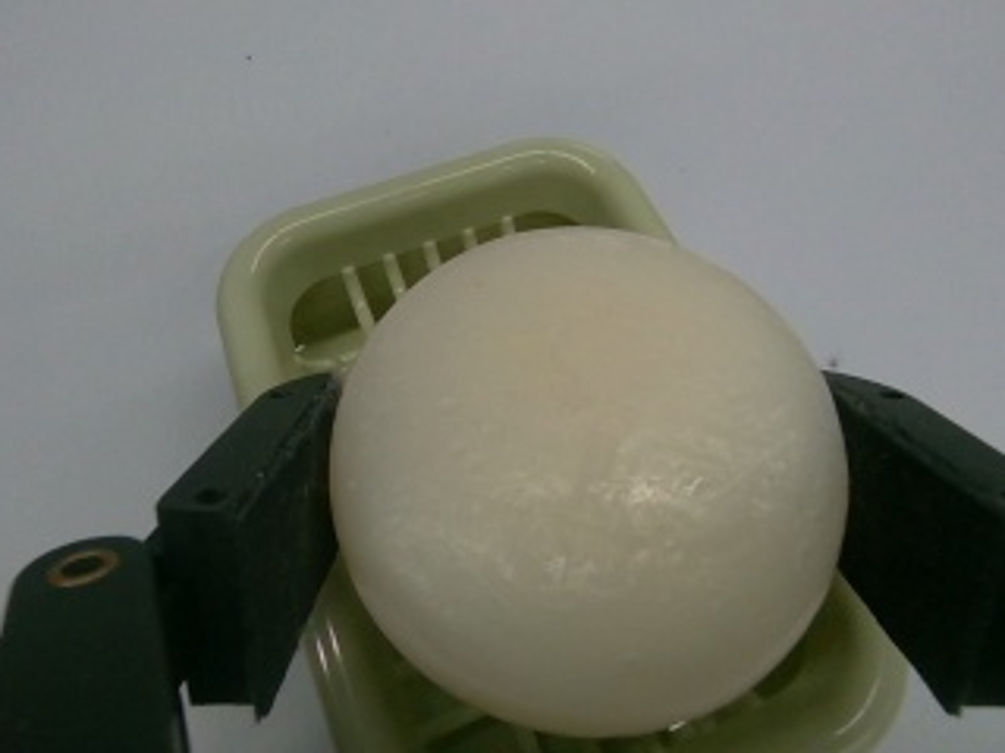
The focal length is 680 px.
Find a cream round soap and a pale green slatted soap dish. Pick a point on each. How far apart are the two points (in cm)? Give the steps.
Cream round soap: at (585, 484), depth ≈ 7.1 cm
Pale green slatted soap dish: at (312, 290), depth ≈ 13.9 cm
Difference in the image plane ≈ 5.6 cm
Depth difference = 13.9 - 7.1 = 6.8 cm
Total distance = sqrt(difference in the image plane^2 + depth difference^2) = sqrt(5.6^2 + 6.8^2) = 8.8 cm
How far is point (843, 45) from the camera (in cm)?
20.4
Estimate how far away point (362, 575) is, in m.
0.08
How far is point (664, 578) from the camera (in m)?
0.07
